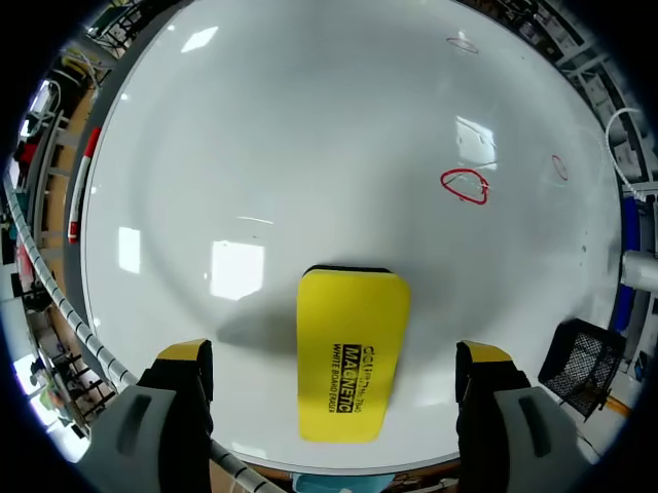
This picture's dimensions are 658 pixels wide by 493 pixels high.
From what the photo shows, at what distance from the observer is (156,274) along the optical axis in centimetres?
11.3

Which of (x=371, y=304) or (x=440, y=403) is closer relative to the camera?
(x=371, y=304)

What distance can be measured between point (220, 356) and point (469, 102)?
0.25 metres

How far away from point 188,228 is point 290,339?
0.09 meters

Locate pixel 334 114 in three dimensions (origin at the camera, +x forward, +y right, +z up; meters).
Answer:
(0.110, 0.000, 0.081)

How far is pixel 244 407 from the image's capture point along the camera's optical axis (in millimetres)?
121

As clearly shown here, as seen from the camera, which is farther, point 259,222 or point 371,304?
point 259,222

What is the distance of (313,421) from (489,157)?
20.2 centimetres

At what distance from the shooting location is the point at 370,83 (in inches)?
4.27

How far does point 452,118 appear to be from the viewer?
0.11 m

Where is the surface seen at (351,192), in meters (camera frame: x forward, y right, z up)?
(0.113, 0.009, 0.032)

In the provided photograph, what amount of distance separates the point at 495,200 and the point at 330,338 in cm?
13.4

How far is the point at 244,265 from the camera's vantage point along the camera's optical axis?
0.374ft

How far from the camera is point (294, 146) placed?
0.363 ft

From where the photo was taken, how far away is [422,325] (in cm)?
11.8

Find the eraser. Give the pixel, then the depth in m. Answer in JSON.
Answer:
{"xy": [352, 350], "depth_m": 0.090}

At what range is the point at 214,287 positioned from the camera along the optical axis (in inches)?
4.51
